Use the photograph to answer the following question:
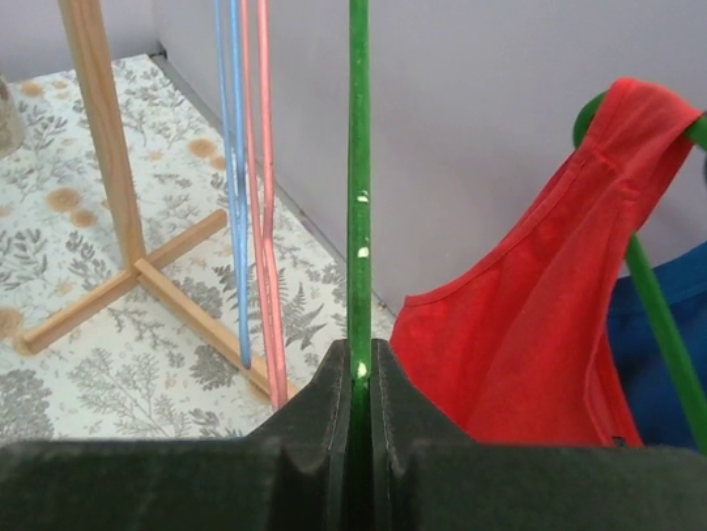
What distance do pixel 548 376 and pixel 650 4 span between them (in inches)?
9.45

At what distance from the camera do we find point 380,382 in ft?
0.349

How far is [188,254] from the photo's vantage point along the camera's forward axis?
65.4cm

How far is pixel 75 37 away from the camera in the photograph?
0.376 meters

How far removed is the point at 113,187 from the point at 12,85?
0.431 metres

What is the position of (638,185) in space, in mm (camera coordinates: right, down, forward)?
(157, -44, 278)

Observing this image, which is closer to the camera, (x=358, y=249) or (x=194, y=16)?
(x=358, y=249)

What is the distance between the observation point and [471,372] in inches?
16.60

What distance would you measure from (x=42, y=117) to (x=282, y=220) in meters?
0.371

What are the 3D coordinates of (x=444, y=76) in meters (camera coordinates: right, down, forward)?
(0.083, -0.171, 0.469)

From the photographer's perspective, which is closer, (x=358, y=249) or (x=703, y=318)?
(x=358, y=249)

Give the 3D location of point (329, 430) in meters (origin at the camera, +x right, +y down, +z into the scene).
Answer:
(-0.004, 0.026, 0.081)

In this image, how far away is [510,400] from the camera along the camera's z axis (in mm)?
365

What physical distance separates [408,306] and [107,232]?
0.405m

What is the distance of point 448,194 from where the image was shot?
0.527 m

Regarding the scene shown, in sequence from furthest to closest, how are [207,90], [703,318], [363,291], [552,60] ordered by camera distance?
[207,90] → [552,60] → [703,318] → [363,291]

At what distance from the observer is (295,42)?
0.612 m

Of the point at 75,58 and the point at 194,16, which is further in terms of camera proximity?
the point at 194,16

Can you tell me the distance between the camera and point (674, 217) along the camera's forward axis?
320 mm

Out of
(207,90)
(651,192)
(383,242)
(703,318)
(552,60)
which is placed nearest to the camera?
(703,318)

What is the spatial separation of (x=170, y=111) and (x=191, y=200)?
0.186 metres

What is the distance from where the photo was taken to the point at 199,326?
56.9cm

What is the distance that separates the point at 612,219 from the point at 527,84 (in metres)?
0.164
